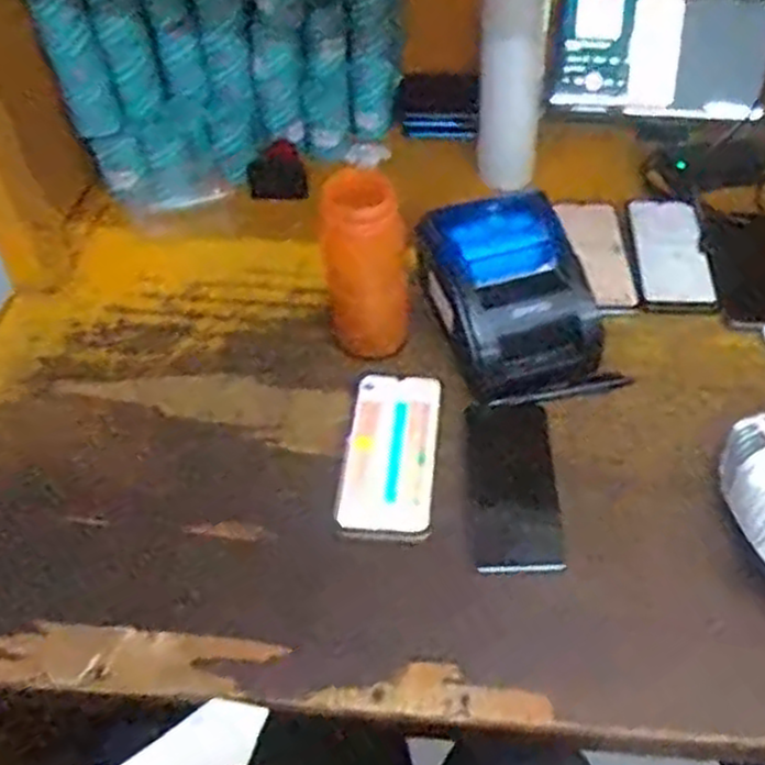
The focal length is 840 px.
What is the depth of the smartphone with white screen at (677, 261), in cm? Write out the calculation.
Opposite edges: (662, 201), (680, 309)
Real size across the view ≈ 11.6 cm
Size in pixels = √((680 − 662)² + (309 − 201)²) = 109 px
Distance from the camera = focal length × real size / size in pixels = 840 × 11.6 / 109 = 89.4 cm
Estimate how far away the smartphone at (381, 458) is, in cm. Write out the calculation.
Opposite edges: (395, 376), (380, 537)
Real size across the view ≈ 14.0 cm
Size in pixels = √((395 − 380)² + (537 − 376)²) = 162 px
Distance from the camera = focal length × real size / size in pixels = 840 × 14.0 / 162 = 72.6 cm
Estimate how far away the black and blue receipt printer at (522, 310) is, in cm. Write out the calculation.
Opposite edges: (467, 201), (552, 399)
Real size across the view ≈ 20.0 cm
Size in pixels = √((552 − 467)² + (399 − 201)²) = 215 px
Distance from the camera = focal length × real size / size in pixels = 840 × 20.0 / 215 = 78.1 cm
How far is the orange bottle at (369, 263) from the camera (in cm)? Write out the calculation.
Opposite edges: (358, 166), (370, 359)
Real size across the view ≈ 17.5 cm
Size in pixels = √((370 − 358)² + (359 − 166)²) = 193 px
Distance from the camera = focal length × real size / size in pixels = 840 × 17.5 / 193 = 76.2 cm
